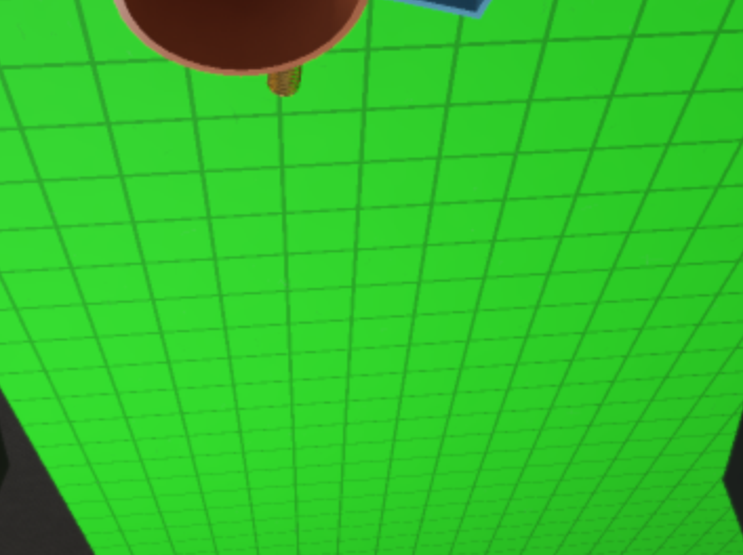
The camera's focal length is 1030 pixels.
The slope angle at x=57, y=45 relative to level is 0°.
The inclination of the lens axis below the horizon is 32°.
